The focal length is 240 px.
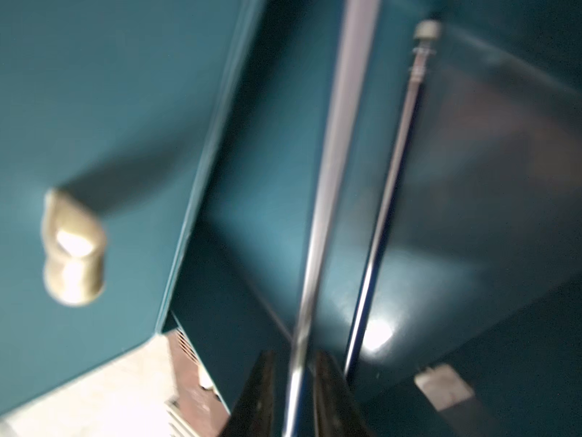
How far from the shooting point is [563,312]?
0.272ft

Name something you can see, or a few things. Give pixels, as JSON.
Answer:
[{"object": "blurred dark pencil", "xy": [330, 170]}]

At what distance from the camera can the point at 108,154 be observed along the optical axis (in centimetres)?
6.0

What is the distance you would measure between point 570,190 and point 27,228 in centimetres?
16.0

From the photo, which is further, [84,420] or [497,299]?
[84,420]

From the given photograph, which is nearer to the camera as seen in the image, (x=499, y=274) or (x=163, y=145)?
(x=163, y=145)

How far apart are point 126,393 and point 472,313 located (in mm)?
698

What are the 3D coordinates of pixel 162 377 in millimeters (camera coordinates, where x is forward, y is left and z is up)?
(597, 311, -359)

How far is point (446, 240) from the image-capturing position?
4.22 inches

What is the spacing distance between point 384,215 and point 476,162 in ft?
0.13

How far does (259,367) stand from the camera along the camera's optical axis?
8.1cm

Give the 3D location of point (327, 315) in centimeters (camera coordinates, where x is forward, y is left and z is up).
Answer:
(15.2, -2.3, -5.6)

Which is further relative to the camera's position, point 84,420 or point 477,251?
point 84,420

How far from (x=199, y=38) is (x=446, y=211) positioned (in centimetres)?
10.6

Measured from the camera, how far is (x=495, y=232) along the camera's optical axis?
3.79 inches

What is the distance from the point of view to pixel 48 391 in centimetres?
10.5

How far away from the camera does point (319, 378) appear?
0.257 ft

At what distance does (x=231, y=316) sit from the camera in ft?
0.54
